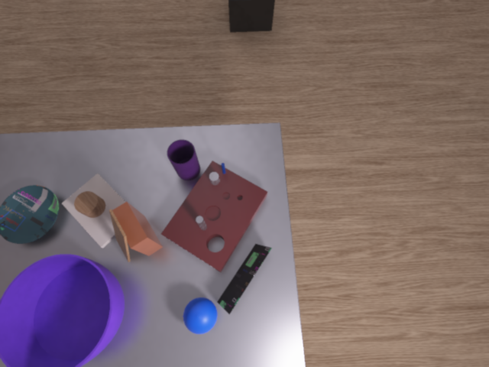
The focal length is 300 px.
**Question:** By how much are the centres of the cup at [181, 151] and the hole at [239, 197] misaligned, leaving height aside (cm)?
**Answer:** 15.2 cm

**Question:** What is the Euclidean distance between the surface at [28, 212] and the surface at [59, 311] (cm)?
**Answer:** 24.2 cm

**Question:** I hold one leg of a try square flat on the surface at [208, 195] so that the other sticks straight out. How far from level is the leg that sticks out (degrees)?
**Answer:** 90°

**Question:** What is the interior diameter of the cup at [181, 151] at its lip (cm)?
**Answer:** 5.6 cm

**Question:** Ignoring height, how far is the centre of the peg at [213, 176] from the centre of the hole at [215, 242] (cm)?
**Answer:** 14.1 cm

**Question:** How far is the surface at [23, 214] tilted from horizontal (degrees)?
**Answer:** 0°

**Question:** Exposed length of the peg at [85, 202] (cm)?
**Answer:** 4.1 cm

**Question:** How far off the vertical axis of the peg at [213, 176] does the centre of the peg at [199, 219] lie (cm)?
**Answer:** 10.9 cm

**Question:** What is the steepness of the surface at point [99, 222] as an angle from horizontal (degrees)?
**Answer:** 0°

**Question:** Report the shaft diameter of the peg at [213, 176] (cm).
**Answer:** 2.1 cm

